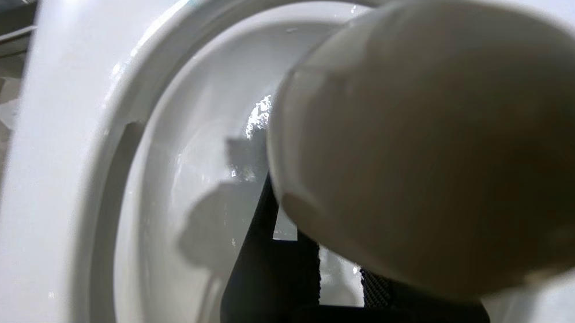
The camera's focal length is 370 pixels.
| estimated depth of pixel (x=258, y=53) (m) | 0.294 |
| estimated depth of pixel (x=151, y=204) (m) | 0.294 |
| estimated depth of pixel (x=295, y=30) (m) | 0.281 |
